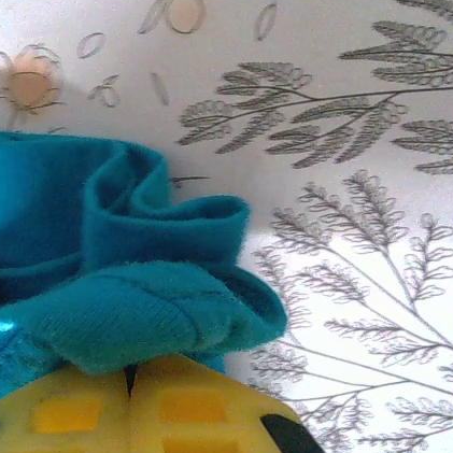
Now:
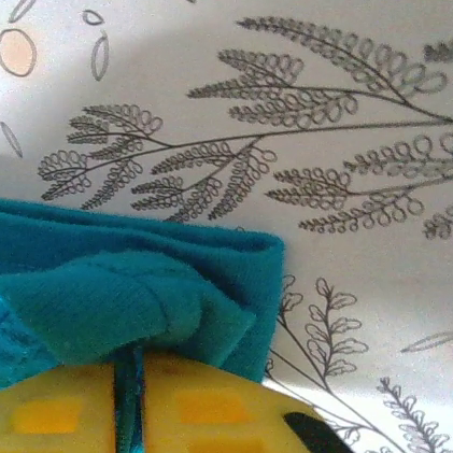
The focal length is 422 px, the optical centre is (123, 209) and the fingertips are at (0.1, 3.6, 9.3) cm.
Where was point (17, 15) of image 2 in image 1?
out of view
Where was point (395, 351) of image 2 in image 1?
out of view
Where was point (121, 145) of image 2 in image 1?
[268, 97]
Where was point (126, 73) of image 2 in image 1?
[286, 36]
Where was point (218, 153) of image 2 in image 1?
[357, 106]
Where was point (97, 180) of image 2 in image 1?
[238, 127]
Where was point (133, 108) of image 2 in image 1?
[287, 65]
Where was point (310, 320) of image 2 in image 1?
[410, 250]
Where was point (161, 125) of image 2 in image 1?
[310, 81]
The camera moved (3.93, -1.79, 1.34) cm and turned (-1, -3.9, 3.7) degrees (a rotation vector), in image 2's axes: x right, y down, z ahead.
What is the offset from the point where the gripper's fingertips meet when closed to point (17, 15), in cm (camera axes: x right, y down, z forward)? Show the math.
In image 1: out of view, so can't triangulate
Depth by eye: about 8.0 cm
Right of the camera = (x - centre x) * depth / focal length = (17 - 123) * 8.0 / 422 = -2.0 cm
Down from the camera = (y - centre y) * depth / focal length = (15 - 209) * 8.0 / 422 = -3.7 cm
From the fingertips = (right, down, depth) - fingertips = (-2.0, -3.7, 8.0) - (0.1, 3.6, 9.3) = (-2.1, -7.3, -1.3) cm
Would closing now pinch that exact spot? no
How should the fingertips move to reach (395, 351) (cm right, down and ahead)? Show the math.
In image 1: out of view, so can't triangulate
Depth by eye: about 7.6 cm
Right of the camera = (x - centre x) * depth / focal length = (395 - 123) * 7.6 / 422 = 4.9 cm
Down from the camera = (y - centre y) * depth / focal length = (351 - 209) * 7.6 / 422 = 2.6 cm
From the fingertips = (right, down, depth) - fingertips = (4.9, 2.6, 7.6) - (0.1, 3.6, 9.3) = (4.8, -1.0, -1.7) cm
Would closing now pinch that exact spot? maybe
